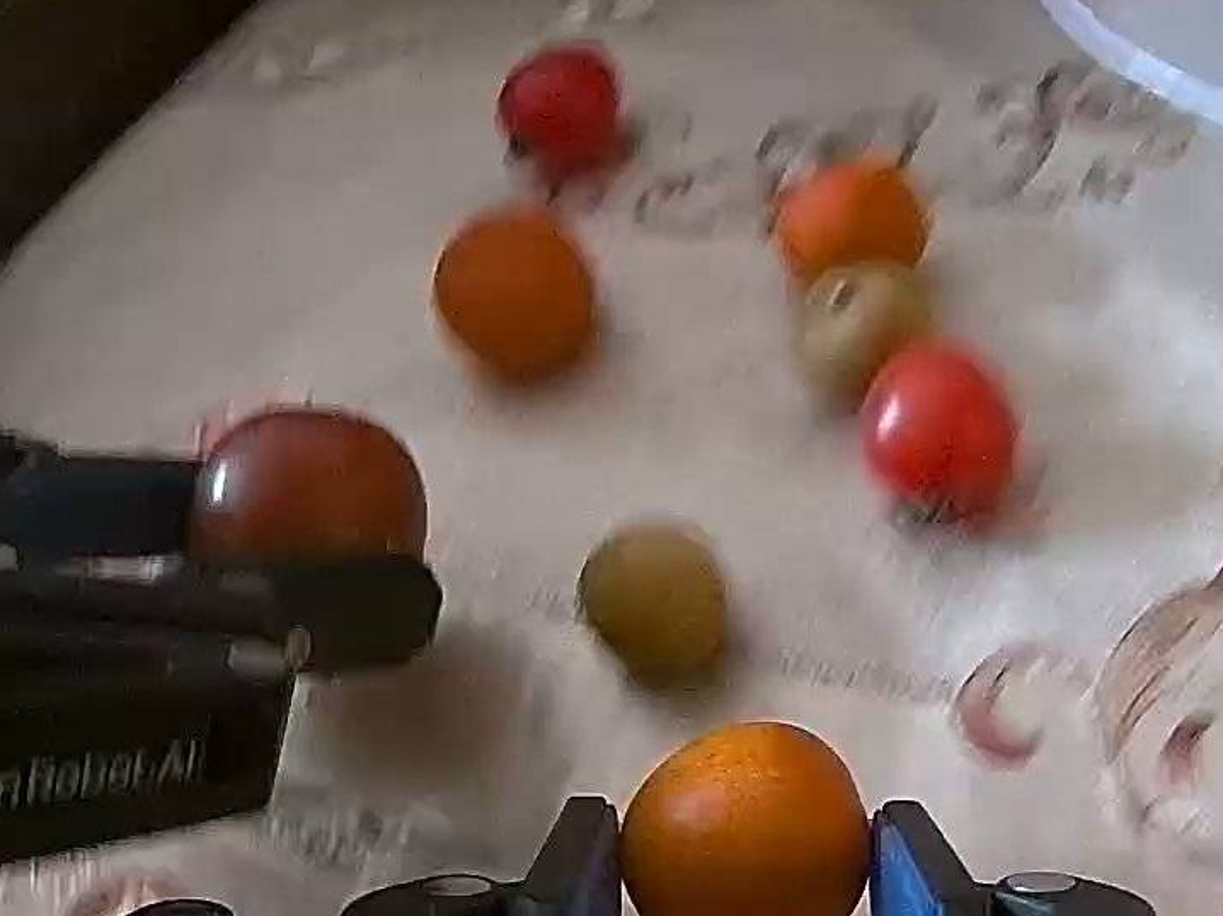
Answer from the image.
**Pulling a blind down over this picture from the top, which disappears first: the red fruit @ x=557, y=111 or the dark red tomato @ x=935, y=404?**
the red fruit

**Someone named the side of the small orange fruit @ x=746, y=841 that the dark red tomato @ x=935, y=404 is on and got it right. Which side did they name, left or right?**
right

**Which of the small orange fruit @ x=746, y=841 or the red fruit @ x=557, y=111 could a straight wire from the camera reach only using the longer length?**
the red fruit

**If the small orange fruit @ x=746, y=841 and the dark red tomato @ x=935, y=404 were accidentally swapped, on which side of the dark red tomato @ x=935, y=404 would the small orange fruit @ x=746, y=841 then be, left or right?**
right

